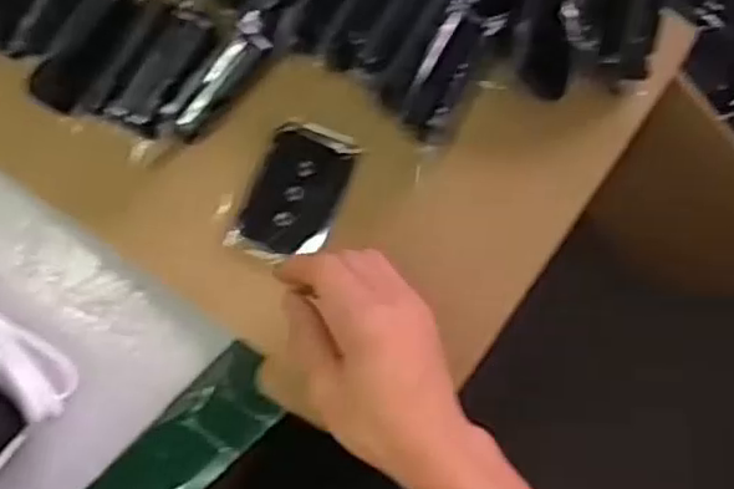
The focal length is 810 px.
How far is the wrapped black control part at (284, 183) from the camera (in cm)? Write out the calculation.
Opposite edges: (319, 128), (267, 258)
Physical size ≈ 9.3 cm
Apparent size = √((319 - 267)² + (258 - 128)²) = 140 px
Distance = focal length × physical size / apparent size = 810 × 9.3 / 140 = 53.8 cm
